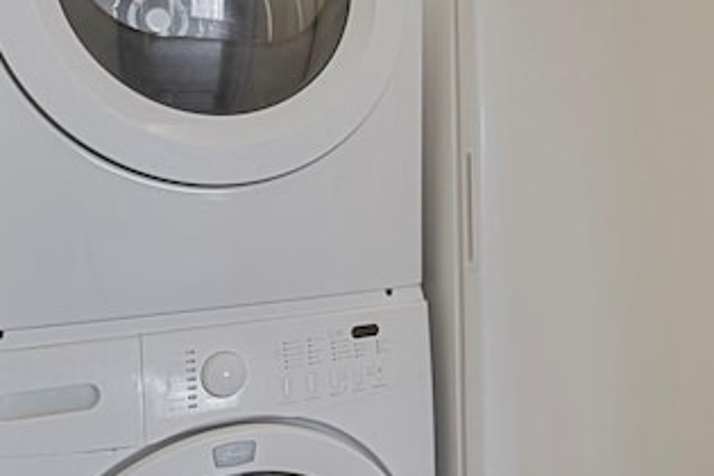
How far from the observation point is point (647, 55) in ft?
3.26

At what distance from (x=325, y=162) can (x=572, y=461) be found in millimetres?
580

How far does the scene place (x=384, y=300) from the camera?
1005 millimetres

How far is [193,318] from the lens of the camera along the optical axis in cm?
91

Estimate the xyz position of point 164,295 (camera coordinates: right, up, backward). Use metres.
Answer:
(-0.24, -0.07, -0.90)

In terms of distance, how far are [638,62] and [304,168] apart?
0.56m

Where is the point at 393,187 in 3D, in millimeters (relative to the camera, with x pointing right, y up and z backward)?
(57, 78, -983)

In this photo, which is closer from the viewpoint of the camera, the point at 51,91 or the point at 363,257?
the point at 51,91

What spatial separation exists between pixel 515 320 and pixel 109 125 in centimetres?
60

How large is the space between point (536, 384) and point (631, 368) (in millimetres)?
177

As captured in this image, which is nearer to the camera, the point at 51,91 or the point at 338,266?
the point at 51,91

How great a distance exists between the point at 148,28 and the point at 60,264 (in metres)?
0.32

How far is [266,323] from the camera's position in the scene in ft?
3.06

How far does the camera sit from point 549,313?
38.6 inches

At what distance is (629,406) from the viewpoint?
103 cm

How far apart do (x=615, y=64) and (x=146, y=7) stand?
0.69 m

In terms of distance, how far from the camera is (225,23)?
0.94 metres

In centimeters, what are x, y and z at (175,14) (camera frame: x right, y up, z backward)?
(-24, 31, -91)

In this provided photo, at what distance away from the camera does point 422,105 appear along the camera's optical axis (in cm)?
104

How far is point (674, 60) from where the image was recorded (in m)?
1.01
